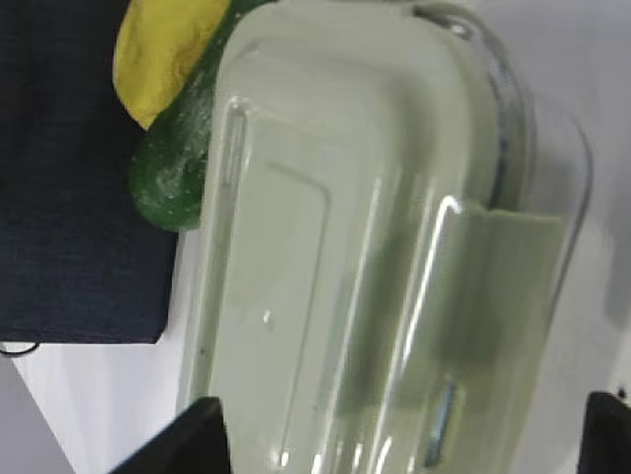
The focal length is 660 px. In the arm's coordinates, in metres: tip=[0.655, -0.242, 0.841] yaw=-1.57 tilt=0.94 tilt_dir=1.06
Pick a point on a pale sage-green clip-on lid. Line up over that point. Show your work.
Pale sage-green clip-on lid: pixel (378, 278)
Where the gripper would land: (429, 434)
Error right in the picture: about -0.006 m
Error up in the picture: about 0.030 m
Picture right, in the arm's axes = (cos(yaw), sin(yaw)) = (cos(-1.57), sin(-1.57)) = (0.001, -1.000)
Picture up, in the arm's axes = (-sin(yaw), cos(yaw)) = (1.000, 0.001)
Move = error right * picture right + error up * picture up = -0.006 * (0.001, -1.000) + 0.030 * (1.000, 0.001) = (0.030, 0.006) m
Goal = tip + move = (0.655, -0.242) + (0.030, 0.006) = (0.685, -0.236) m
Distance to move = sqrt(0.030^2 + 0.006^2) = 0.031 m
Lined up to begin with (within 0.02 m)? 0.031 >= 0.02, so no
